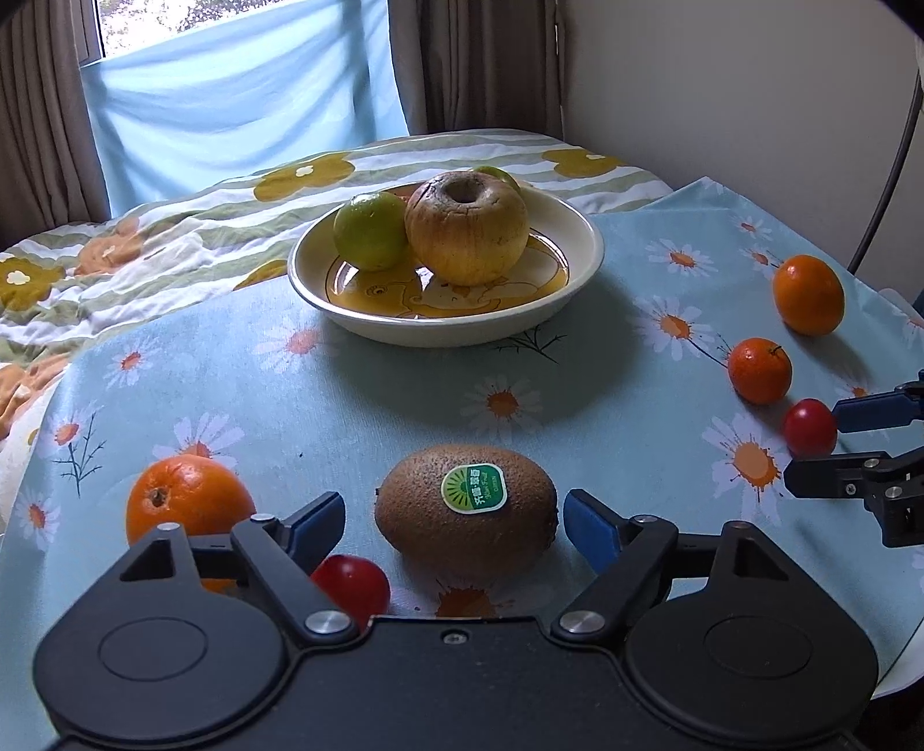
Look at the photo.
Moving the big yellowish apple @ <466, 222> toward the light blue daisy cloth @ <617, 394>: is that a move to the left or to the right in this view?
right
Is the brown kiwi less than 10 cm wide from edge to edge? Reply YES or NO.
YES
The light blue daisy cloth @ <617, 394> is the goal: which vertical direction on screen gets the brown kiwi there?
up
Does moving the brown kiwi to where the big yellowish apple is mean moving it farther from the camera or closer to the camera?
farther
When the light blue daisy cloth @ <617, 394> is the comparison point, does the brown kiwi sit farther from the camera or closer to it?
closer
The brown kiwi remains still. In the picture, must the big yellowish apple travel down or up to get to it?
down
